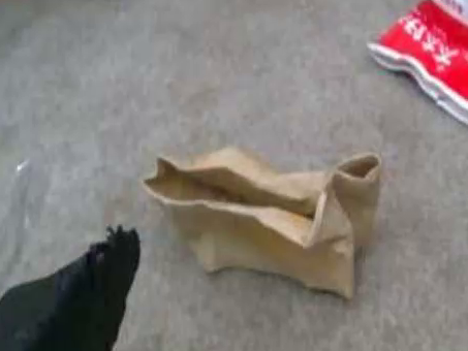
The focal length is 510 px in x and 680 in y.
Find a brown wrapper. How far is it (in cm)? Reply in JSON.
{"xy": [271, 219], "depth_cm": 35.2}
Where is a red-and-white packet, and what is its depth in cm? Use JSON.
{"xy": [453, 58], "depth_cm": 52.3}
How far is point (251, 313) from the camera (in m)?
0.397
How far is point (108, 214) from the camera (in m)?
0.487
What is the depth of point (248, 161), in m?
0.412
